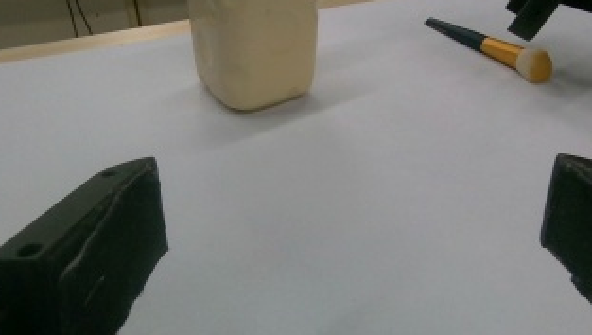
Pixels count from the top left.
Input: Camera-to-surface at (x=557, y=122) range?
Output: 32.7 centimeters
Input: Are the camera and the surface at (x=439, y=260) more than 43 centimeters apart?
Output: no
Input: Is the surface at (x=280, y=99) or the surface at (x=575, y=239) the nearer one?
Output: the surface at (x=575, y=239)
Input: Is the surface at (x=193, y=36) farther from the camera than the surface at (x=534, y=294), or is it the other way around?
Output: the surface at (x=193, y=36)
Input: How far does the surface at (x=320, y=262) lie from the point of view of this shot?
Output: 21.4 centimeters
